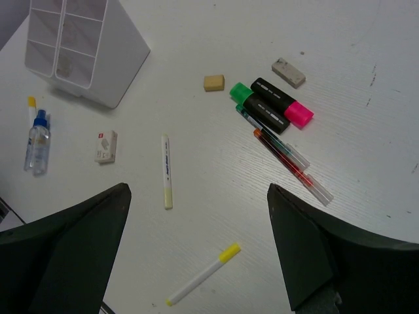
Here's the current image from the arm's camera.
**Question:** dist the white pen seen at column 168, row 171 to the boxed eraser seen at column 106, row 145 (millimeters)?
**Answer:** 126

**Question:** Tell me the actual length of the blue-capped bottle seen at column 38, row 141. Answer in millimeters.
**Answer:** 132

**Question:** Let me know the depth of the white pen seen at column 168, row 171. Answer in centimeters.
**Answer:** 40.1

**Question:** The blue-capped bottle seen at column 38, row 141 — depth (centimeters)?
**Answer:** 50.9

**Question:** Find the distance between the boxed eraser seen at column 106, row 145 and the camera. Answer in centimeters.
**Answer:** 43.8

